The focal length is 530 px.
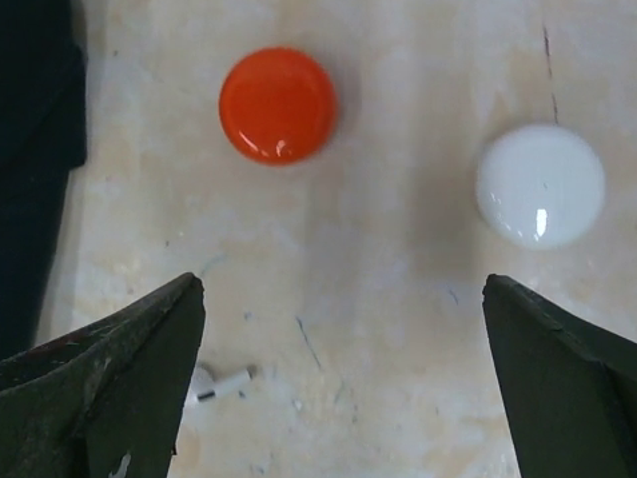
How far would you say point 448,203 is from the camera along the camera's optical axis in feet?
0.718

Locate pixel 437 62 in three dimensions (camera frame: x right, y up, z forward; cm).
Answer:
(5.1, 7.6, 21.7)

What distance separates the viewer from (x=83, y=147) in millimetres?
246

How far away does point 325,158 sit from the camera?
0.228 meters

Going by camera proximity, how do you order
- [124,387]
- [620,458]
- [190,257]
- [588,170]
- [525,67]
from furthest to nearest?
[190,257], [525,67], [588,170], [124,387], [620,458]

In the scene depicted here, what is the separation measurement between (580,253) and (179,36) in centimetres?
20.0

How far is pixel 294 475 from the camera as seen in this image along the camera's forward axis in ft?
0.779

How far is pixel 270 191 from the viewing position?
0.233 metres

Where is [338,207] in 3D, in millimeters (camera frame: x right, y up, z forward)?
(9, 14, 228)

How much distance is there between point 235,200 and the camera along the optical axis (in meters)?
0.237

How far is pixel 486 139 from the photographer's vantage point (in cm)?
21.4

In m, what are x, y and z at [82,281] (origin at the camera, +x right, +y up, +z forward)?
(-0.109, -0.019, 0.253)

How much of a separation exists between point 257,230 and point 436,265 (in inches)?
3.14

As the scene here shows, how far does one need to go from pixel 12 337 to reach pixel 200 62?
146 mm

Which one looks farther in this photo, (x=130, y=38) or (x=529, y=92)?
(x=130, y=38)

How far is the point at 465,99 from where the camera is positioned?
0.706 feet

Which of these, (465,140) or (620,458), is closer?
(620,458)

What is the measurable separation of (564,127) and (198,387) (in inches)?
7.62

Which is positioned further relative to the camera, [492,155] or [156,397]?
[492,155]

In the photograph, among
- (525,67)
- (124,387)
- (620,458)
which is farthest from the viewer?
(525,67)

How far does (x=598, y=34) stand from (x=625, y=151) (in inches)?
1.98

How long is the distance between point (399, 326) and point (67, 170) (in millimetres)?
164

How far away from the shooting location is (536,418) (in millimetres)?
110
